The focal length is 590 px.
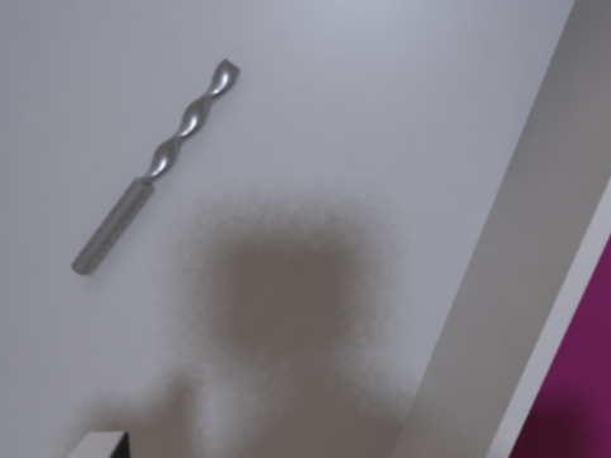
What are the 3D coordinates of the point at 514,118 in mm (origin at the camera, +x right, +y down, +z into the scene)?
(65, -34, 179)

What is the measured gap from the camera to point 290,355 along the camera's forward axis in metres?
0.202

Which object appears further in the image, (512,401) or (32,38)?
(32,38)

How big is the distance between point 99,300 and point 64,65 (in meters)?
0.076

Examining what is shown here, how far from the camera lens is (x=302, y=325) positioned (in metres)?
0.199

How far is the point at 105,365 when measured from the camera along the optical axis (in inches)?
8.10

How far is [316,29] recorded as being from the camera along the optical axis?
6.91 inches

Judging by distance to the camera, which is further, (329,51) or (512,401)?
(329,51)

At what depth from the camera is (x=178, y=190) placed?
189 mm

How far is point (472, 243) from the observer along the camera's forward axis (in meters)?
0.189

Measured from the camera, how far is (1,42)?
181mm

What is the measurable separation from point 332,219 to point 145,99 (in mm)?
69

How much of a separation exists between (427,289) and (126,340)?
10.3cm

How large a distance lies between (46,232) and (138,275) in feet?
0.105

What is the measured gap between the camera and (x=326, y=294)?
0.642 feet

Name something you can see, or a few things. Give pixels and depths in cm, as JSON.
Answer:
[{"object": "bin", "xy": [281, 224], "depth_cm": 19.1}]

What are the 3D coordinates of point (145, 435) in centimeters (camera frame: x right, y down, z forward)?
(-5.7, 7.4, 21.2)
